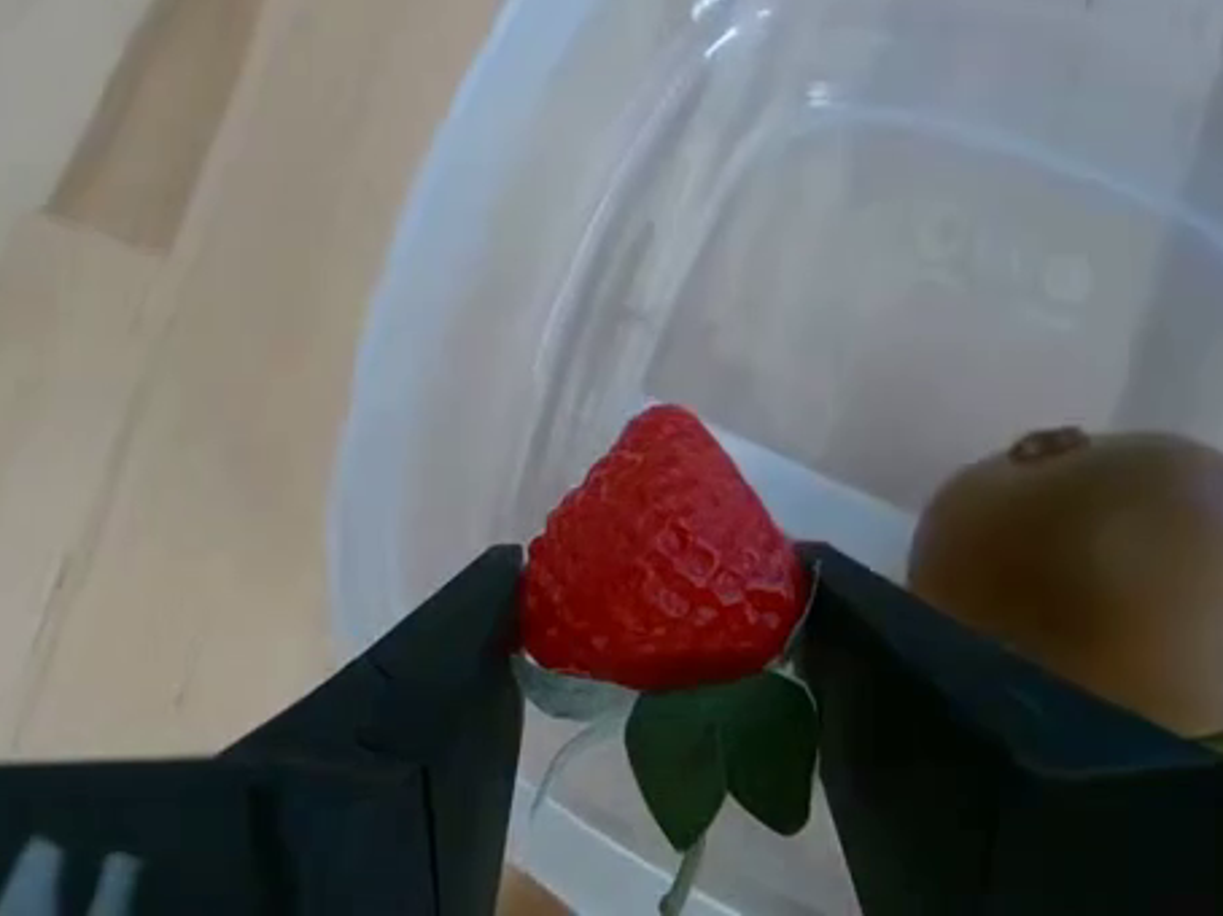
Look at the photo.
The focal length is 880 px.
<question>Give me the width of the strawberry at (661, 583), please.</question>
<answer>3 cm.</answer>
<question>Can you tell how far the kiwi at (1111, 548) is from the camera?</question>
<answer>10 cm.</answer>
